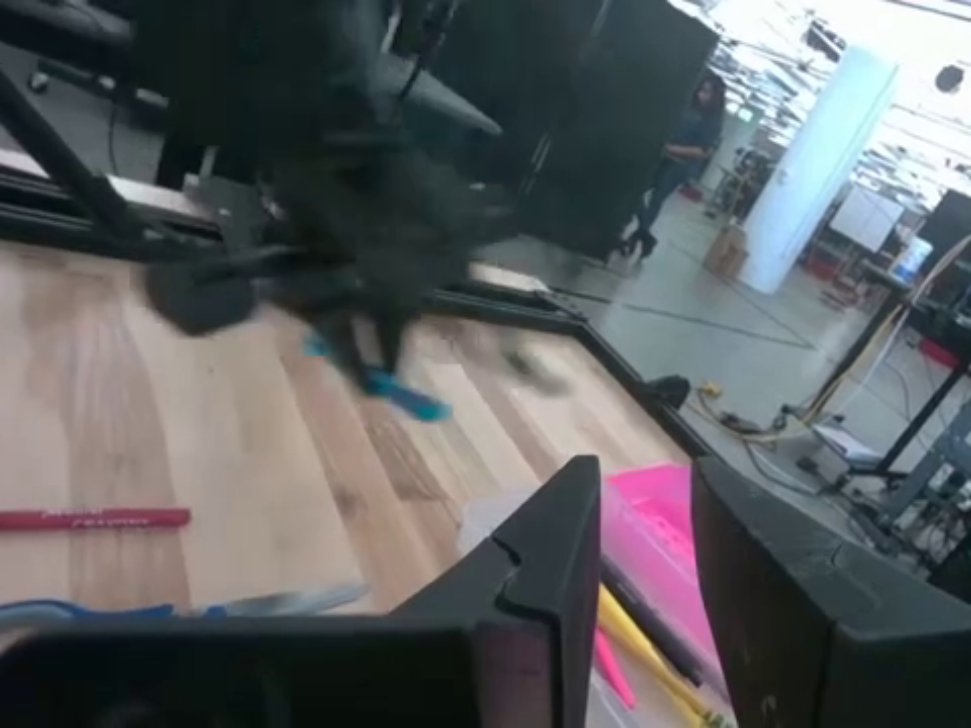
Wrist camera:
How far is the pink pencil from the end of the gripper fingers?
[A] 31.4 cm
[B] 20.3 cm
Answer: [A] 31.4 cm
